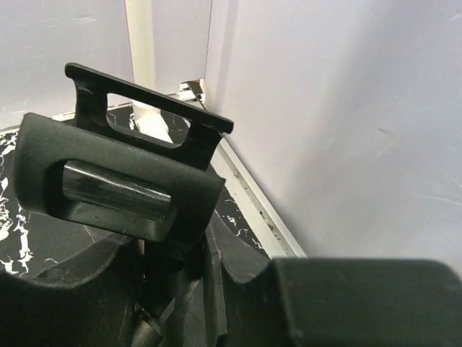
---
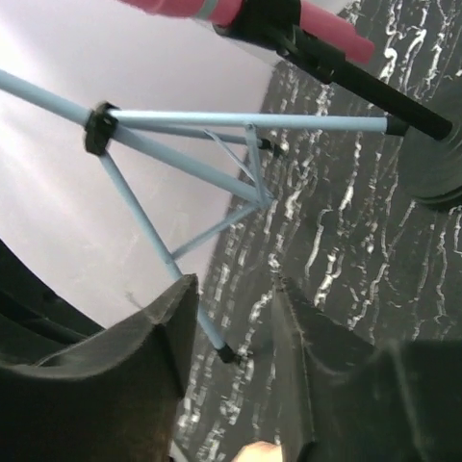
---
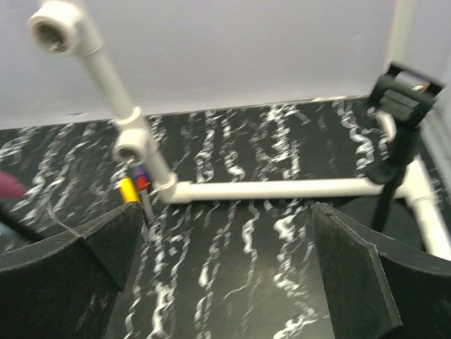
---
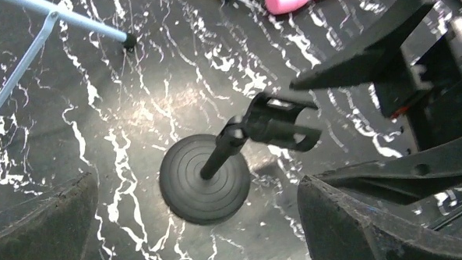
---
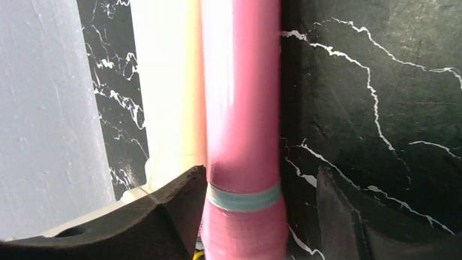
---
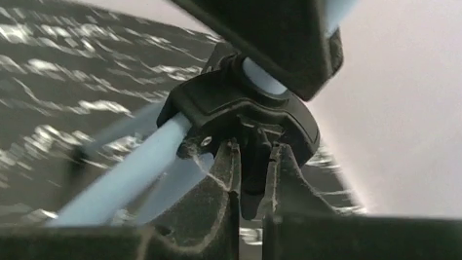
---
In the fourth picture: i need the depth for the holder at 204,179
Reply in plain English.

Looks like 41.5 centimetres.

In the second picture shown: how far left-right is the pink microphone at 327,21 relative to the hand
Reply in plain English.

6.4 centimetres to the right to line up with the pink microphone at 327,21.

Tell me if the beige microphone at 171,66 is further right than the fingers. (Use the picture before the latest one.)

no

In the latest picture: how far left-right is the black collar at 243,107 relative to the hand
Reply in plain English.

Looks like 0.5 centimetres to the left.

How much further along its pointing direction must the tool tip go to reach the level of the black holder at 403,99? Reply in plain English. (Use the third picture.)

About 11.4 centimetres along the axis.

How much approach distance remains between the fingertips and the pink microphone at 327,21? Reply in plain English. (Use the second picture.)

22.9 centimetres along the approach axis.

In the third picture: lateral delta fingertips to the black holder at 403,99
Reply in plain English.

For the black holder at 403,99: 13.8 centimetres to the right.

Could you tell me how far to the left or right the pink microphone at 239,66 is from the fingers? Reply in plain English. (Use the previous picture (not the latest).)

Maybe 0.7 centimetres to the left.

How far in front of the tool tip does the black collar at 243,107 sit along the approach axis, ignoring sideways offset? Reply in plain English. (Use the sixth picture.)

0.9 centimetres more.

